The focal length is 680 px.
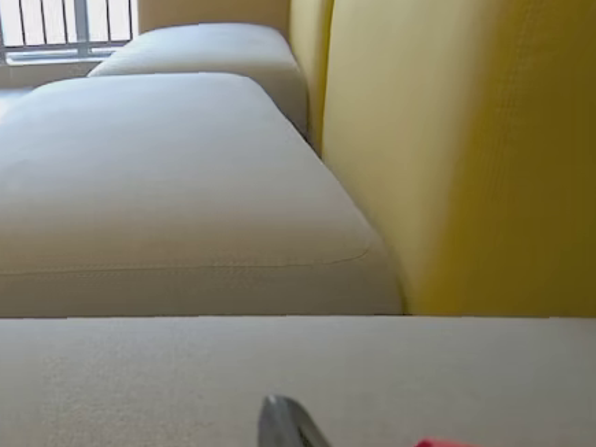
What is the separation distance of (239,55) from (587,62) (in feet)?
4.823

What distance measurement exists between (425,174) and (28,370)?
18.21 inches

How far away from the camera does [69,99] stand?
132.2 centimetres

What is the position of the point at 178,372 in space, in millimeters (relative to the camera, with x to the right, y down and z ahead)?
(-64, 82, 373)

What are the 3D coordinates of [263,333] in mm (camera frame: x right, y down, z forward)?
(-20, 69, 439)

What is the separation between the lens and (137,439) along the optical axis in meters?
0.306

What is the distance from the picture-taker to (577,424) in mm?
361

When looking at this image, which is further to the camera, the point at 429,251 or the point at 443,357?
the point at 429,251

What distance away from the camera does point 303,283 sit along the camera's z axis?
0.682m

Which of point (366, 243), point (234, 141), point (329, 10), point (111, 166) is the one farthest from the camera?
point (329, 10)

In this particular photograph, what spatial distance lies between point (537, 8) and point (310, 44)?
51.67 inches

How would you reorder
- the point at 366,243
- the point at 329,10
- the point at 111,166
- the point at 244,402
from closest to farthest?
the point at 244,402 < the point at 366,243 < the point at 111,166 < the point at 329,10

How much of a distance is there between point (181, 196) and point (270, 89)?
1.151 metres

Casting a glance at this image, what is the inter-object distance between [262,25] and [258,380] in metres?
2.442

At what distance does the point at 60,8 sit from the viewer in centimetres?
386.2

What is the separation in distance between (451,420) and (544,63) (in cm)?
35.3

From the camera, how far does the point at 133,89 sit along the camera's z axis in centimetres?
140.4

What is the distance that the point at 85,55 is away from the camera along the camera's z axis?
3.846 metres

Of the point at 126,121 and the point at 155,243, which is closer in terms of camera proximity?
the point at 155,243

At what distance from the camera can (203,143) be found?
100.3 centimetres

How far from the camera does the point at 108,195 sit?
0.762 m

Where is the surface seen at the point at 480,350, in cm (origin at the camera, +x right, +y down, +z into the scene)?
(10.6, 7.7, 43.8)
